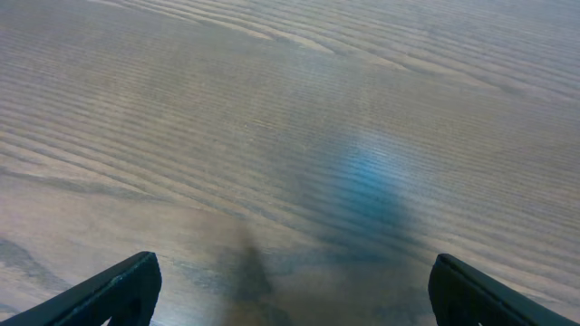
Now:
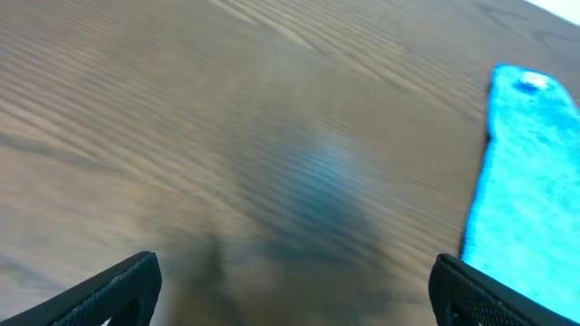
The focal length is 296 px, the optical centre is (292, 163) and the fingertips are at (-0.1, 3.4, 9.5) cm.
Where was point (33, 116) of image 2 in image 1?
[88, 161]
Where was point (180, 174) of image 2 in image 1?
[220, 194]
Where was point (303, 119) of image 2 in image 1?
[329, 123]
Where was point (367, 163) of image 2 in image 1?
[403, 156]
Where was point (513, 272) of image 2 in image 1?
out of view
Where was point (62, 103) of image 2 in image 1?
[111, 146]
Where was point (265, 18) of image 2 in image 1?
[281, 32]
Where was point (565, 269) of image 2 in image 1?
out of view
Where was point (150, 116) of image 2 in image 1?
[187, 144]
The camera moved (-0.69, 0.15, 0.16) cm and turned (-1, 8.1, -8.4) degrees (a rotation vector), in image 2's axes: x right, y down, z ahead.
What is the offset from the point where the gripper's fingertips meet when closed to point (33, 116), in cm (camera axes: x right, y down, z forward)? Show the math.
Match in image 1: (88, 161)
Lens distortion: small, but the parallax is too slight for a reliable depth
Depth by eye ≈ 18.2 cm
Right of the camera ≈ -16.2 cm
Down from the camera ≈ -3.0 cm
Offset = (right, down, depth) − fingertips = (-16.2, -3.0, 18.2) − (-0.1, 3.4, 9.5) = (-16.1, -6.4, 8.7) cm
Between the fingers? no
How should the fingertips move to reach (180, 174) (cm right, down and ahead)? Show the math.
Match in image 1: (220, 194)
Lens distortion: small
Without the rotation = (220, 194) rotated by (1, -8.1, 8.4) degrees = (170, 176)
Disparity in x = 170 − 180 = -10 px
Pixels from centre = 170 − 292 = -122 px
Depth = (focal length × move right − pixels from centre × move ahead) ÷ disparity = (296 × (-0.69) − (-122) × 0.16) ÷ (-10) = (-204.24 − (-19.52)) ÷ (-10) = -184.72 ÷ (-10) = 18.5 cm
Right of the camera = (x − centre x) × depth ÷ focal length = (180 − 292) × 18.5 ÷ 296 = -7.0 cm
Down from the camera = (y − centre y) × depth ÷ focal length = (174 − 163) × 18.5 ÷ 296 = 0.7 cm
Offset = (right, down, depth) − fingertips = (-7.0, 0.7, 18.5) − (-0.1, 3.4, 9.5) = (-6.9, -2.7, 9.0) cm
Between the fingers? no
